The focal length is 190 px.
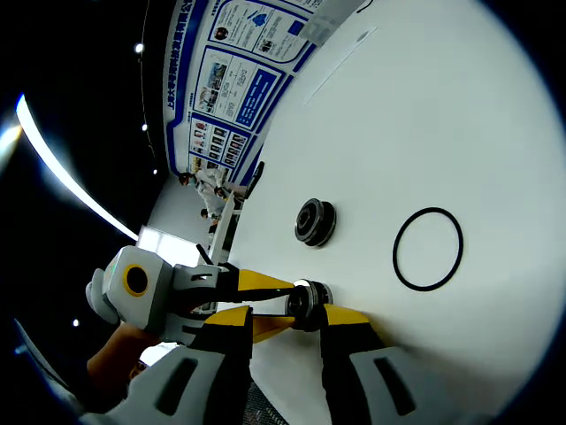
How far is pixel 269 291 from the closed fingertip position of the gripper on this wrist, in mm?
23

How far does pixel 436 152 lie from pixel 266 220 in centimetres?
31.2

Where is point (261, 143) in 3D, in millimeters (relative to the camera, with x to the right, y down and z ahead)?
(-414, -1230, 2883)

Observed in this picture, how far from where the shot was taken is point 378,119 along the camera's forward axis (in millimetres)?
143

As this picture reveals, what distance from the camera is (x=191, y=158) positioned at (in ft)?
10.96

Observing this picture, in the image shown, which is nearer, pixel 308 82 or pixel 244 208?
pixel 308 82

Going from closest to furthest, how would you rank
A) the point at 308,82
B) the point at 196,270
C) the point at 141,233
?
the point at 196,270 < the point at 308,82 < the point at 141,233

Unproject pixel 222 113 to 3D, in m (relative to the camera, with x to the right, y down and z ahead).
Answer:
(-0.949, -1.555, 2.343)

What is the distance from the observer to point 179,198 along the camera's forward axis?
154.29 inches

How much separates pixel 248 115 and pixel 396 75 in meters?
2.70

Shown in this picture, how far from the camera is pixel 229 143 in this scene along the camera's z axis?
9.580ft

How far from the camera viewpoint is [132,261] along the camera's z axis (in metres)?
0.11

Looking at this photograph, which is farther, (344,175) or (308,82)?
(308,82)

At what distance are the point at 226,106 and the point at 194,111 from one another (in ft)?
1.92

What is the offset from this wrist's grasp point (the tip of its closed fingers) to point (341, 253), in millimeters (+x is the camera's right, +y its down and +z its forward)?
(39, -35, 13)

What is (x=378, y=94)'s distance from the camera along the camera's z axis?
0.15 m

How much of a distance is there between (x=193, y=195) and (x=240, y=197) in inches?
100.15

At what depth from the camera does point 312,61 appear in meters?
0.65

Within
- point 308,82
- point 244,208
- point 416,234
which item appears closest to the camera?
point 416,234

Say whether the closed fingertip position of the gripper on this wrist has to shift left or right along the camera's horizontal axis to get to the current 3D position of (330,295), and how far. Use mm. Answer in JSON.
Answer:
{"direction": "right", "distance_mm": 29}

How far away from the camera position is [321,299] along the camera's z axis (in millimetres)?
124

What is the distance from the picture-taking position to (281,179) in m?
0.37

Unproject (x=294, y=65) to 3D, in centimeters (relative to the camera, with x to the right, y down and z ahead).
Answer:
(8.6, -174.3, 160.9)

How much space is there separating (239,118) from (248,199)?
2286mm

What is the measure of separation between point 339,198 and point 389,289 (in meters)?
0.10

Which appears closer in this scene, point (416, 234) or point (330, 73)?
point (416, 234)

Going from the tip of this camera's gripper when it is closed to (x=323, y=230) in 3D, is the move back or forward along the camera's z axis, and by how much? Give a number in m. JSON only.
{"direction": "forward", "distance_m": 0.030}
